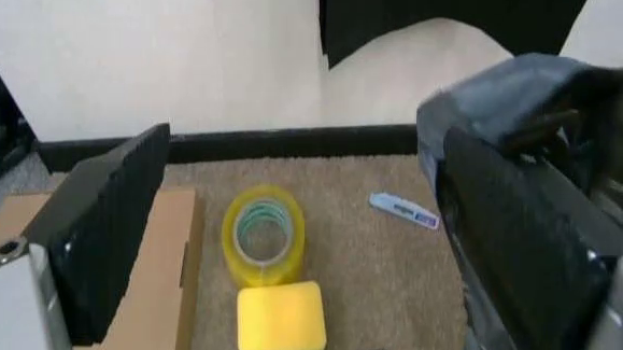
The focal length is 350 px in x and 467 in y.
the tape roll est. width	0.117 meters
